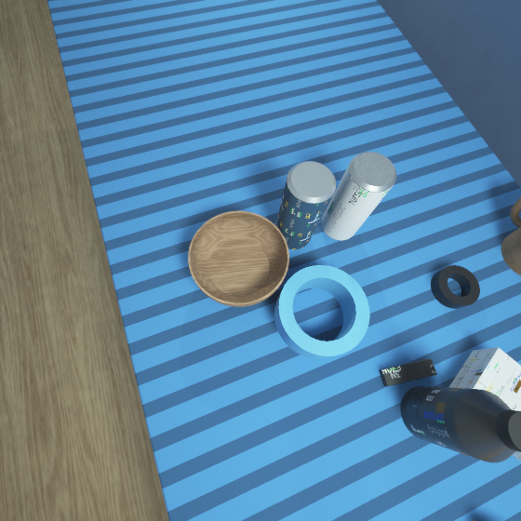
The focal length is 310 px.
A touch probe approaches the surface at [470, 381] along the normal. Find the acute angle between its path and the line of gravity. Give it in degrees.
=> 90
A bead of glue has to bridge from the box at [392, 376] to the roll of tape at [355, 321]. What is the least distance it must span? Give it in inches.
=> 1.9
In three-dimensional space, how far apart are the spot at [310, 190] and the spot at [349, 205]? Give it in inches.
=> 2.8
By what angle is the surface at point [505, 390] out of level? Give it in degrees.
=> 0
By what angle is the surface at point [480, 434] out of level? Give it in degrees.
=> 59
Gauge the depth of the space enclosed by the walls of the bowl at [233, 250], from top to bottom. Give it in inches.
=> 1.7
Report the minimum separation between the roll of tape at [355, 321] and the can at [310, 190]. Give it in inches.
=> 1.6
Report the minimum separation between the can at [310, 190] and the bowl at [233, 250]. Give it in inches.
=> 0.2
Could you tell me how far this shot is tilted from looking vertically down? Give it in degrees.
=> 21
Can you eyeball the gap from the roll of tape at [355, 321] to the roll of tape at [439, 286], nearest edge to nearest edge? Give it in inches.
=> 4.6
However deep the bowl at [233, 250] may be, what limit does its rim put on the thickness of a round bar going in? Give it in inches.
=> 4.7
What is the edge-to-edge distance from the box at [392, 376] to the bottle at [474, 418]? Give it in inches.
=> 0.3
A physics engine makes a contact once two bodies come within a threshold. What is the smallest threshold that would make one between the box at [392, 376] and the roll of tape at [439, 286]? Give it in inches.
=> 3.2
